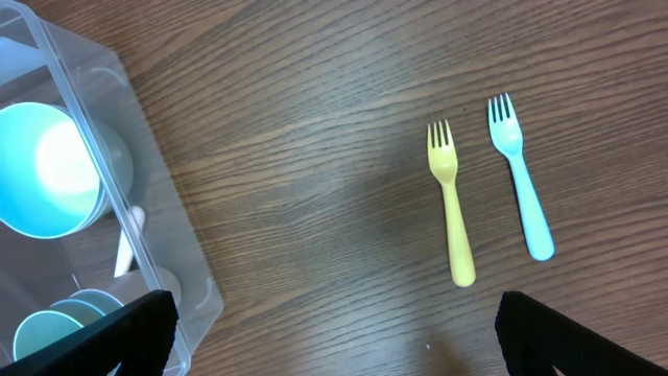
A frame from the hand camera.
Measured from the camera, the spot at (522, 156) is 30 cm away.
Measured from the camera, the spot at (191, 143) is 35 cm away.
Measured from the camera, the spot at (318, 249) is 35 cm away.
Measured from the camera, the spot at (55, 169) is 34 cm away.
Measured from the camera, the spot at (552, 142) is 30 cm away.
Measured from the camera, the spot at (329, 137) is 33 cm away.
